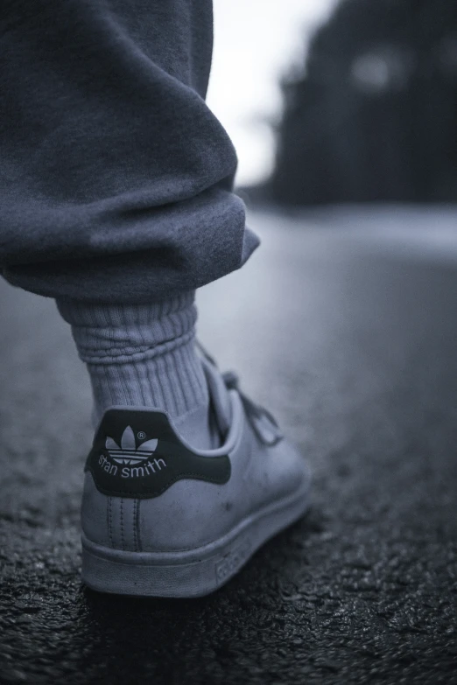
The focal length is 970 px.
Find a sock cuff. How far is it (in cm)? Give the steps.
Position in the image: (130, 327)
Endpoints: (72, 331), (194, 324)
Span in the image = sqrt((194 - 72)**2 + (331 - 324)**2) = 122 px
True span ~ 6.8 cm
Distance = focal length * true span / span in the image = 970 * 6.8 / 122 = 54.1 cm
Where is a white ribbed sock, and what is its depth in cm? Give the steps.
Position in the image: (144, 359)
Endpoints: (57, 300), (218, 438)
Span in the image = sqrt((218 - 57)**2 + (438 - 300)**2) = 212 px
True span ~ 11.9 cm
Distance = focal length * true span / span in the image = 970 * 11.9 / 212 = 54.4 cm
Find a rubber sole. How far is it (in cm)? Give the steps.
Position in the image: (188, 562)
Endpoints: (90, 587), (305, 510)
Span in the image = sqrt((305 - 90)**2 + (587 - 510)**2) = 228 px
True span ~ 12.5 cm
Distance = focal length * true span / span in the image = 970 * 12.5 / 228 = 53.2 cm
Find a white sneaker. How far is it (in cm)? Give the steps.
Position in the image: (185, 497)
Endpoints: (83, 553), (288, 443)
Span in the image = sqrt((288 - 83)**2 + (553 - 443)**2) = 233 px
True span ~ 12.7 cm
Distance = focal length * true span / span in the image = 970 * 12.7 / 233 = 52.9 cm
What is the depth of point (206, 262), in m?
0.52
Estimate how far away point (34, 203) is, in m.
0.50
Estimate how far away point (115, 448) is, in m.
0.53
